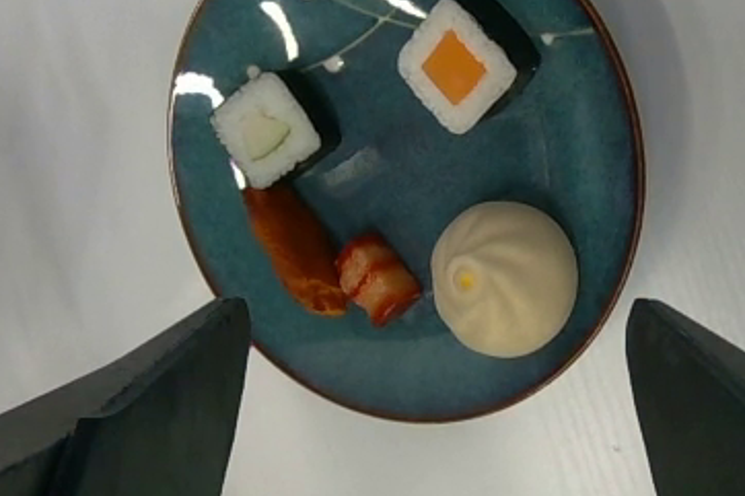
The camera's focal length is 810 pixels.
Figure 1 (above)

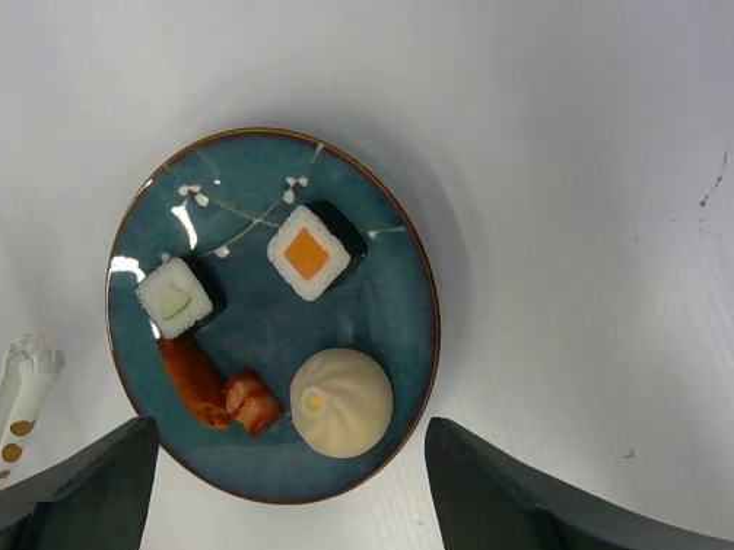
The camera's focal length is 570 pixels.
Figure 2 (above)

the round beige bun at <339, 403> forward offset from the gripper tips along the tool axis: 87 mm
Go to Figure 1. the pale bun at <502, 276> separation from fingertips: 139 mm
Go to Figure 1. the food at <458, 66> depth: 293 mm
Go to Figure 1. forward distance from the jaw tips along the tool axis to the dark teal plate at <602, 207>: 109 mm
